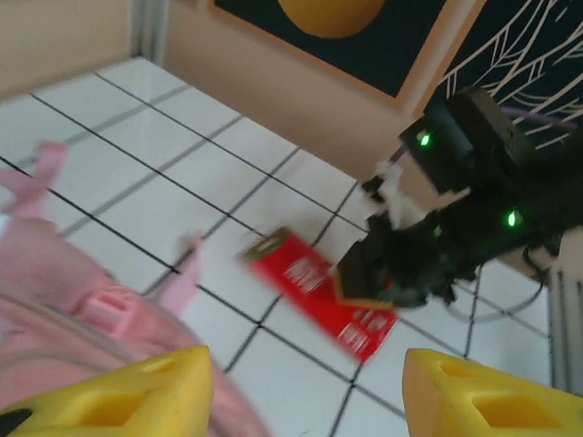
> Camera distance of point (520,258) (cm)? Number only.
59.5
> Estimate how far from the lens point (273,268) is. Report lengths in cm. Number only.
43.9
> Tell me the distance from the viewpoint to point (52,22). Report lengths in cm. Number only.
54.2
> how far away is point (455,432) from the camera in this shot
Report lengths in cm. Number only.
6.5
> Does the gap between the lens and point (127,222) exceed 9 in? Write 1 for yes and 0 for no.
1
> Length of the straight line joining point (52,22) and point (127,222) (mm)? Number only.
315
